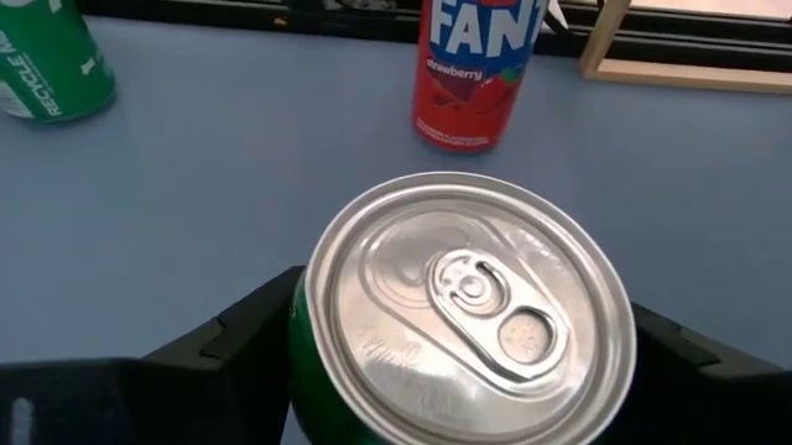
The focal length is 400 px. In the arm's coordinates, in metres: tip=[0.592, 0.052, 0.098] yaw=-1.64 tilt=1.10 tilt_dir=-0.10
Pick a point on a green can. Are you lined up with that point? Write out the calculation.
Green can: at (56, 73)
Where the gripper would land if lowered vertically: (438, 292)
Error right in the image ≈ -0.211 m
Error up in the image ≈ 0.161 m
Image right, in the arm's axes = (cos(yaw), sin(yaw)) = (cos(-1.64), sin(-1.64)) = (-0.069, -0.998)
Image up, in the arm's axes = (-sin(yaw), cos(yaw)) = (0.998, -0.069)
Move = error right × image right + error up × image up = -0.211 × (-0.069, -0.998) + 0.161 × (0.998, -0.069) = (0.175, 0.199) m
Goal = tip + move = (0.592, 0.052) + (0.175, 0.199) = (0.767, 0.251) m
Distance to move = √(0.175² + 0.199²) = 0.265 m
Lined up (within 0.02 m)? 0.265 ≥ 0.02, so no
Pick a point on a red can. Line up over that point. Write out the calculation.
Red can: at (479, 32)
Where the gripper would land if lowered vertically: (438, 292)
Error right in the image ≈ 0.027 m
Error up in the image ≈ 0.141 m
Image right, in the arm's axes = (cos(yaw), sin(yaw)) = (cos(-1.64), sin(-1.64)) = (-0.069, -0.998)
Image up, in the arm's axes = (-sin(yaw), cos(yaw)) = (0.998, -0.069)
Move = error right × image right + error up × image up = 0.027 × (-0.069, -0.998) + 0.141 × (0.998, -0.069) = (0.139, -0.037) m
Goal = tip + move = (0.592, 0.052) + (0.139, -0.037) = (0.731, 0.015) m
Distance to move = √(0.139² + (-0.037)²) = 0.144 m
Lined up to begin with (within 0.02 m)? 0.144 ≥ 0.02, so no
